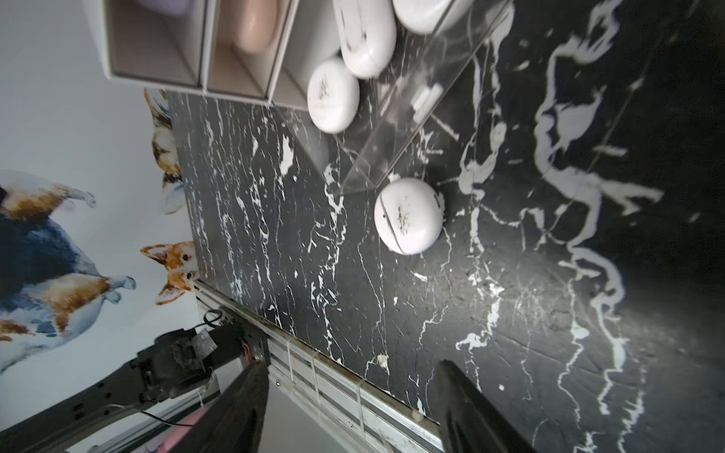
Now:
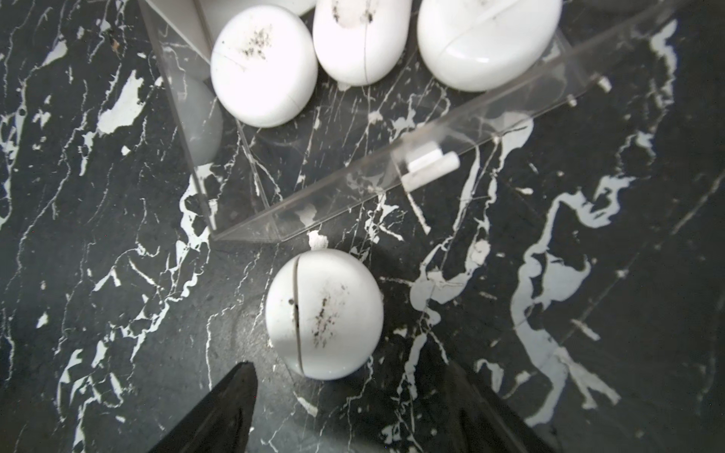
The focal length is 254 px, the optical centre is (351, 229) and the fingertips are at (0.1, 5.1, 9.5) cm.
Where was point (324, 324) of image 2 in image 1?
[403, 220]
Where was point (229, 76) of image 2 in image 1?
[318, 115]
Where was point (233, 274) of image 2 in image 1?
[360, 218]
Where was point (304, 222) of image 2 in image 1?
[383, 171]
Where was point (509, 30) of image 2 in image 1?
out of view
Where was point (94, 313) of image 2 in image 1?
[312, 263]
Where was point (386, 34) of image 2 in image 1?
[378, 37]
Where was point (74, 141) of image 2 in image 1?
[276, 185]
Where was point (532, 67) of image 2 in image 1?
out of view
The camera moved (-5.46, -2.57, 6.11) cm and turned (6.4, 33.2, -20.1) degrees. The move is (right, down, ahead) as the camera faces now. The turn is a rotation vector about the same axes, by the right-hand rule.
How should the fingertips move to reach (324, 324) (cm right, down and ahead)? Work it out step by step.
In image 1: (403, 220)
Lens distortion: small, but non-square pixels can throw off triangulation
Estimated depth ≈ 9.8 cm
Right of the camera ≈ -1.0 cm
Down from the camera ≈ 3.4 cm
Offset = (right, down, depth) - fingertips = (-1.0, 3.4, 9.8) - (0.1, 5.1, 9.5) = (-1.1, -1.7, 0.3) cm
Between the fingers? maybe
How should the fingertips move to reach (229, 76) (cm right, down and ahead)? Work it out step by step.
In image 1: (318, 115)
Lens distortion: small, but non-square pixels can throw off triangulation
Estimated depth ≈ 11.1 cm
Right of the camera ≈ -5.3 cm
Down from the camera ≈ -6.2 cm
Offset = (right, down, depth) - fingertips = (-5.3, -6.2, 11.1) - (0.1, 5.1, 9.5) = (-5.4, -11.3, 1.6) cm
Between the fingers? no
